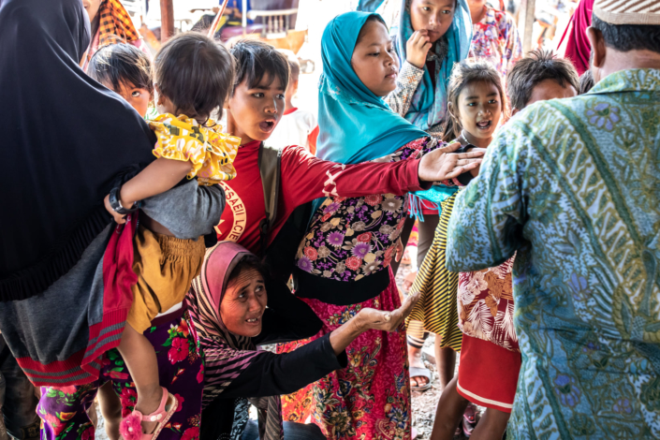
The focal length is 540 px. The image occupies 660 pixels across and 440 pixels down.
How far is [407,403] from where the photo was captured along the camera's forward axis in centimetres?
214

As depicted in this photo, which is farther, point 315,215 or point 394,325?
point 315,215

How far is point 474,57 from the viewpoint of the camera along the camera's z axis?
11.0 ft

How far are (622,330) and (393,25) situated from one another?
94.8 inches

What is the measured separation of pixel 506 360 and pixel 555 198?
0.98 metres

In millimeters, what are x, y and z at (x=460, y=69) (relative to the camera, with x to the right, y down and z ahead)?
(642, -741, 2641)

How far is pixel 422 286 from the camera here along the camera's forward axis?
2.35m

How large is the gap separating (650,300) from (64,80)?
4.62ft

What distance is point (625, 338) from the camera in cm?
106

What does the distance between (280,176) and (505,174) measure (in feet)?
3.53

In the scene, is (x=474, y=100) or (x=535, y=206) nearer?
(x=535, y=206)

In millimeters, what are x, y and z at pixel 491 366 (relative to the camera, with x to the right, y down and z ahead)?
(569, 518, 1893)

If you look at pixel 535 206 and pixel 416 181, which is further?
pixel 416 181

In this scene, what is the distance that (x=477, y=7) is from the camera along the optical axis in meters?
3.47

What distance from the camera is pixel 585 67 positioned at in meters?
3.01

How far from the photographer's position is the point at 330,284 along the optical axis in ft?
6.69

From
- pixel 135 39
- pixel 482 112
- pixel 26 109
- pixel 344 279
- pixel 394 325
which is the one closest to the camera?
pixel 26 109

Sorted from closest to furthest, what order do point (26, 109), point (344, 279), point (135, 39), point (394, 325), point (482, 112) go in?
point (26, 109)
point (394, 325)
point (344, 279)
point (482, 112)
point (135, 39)

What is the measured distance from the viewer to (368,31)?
2086 millimetres

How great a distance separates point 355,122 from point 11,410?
1911mm

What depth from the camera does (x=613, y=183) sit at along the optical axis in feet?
3.39

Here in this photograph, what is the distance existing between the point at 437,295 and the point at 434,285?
0.05 meters

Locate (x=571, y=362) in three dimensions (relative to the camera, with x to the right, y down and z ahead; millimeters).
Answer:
(498, 294, 1104)
